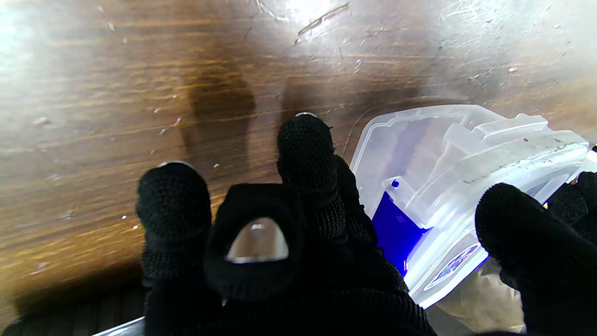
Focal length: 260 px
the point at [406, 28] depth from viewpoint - 122 millimeters
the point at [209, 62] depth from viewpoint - 92 millimeters
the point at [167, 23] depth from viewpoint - 79 millimeters
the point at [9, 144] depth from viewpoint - 79 millimeters
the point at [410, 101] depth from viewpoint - 157 millimeters
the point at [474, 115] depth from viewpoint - 193 millimeters
